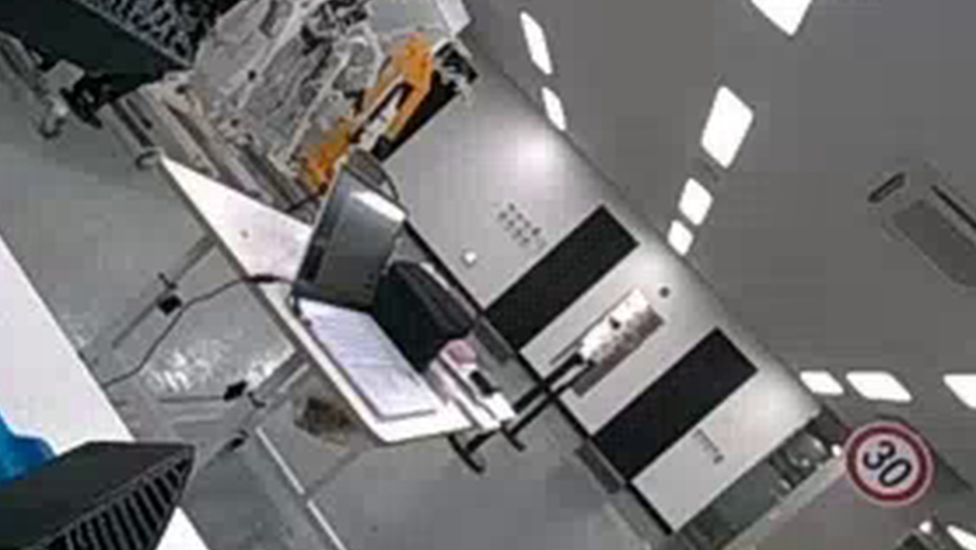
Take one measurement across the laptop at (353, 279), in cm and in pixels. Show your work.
Actual size ≈ 37.7 cm
Opposite edges: (335, 180), (379, 415)
Apparent size = √((379 - 335)² + (415 - 180)²) = 239 px
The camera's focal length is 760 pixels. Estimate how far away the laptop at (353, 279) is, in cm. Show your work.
Depth = focal length · actual size / apparent size = 760 · 37.7 / 239 = 119.9 cm
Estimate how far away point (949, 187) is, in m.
3.534
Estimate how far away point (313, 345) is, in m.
1.126
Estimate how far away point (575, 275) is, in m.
8.448
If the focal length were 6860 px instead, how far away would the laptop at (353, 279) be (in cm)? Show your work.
Depth = focal length · actual size / apparent size = 6860 · 37.7 / 239 = 1082.1 cm
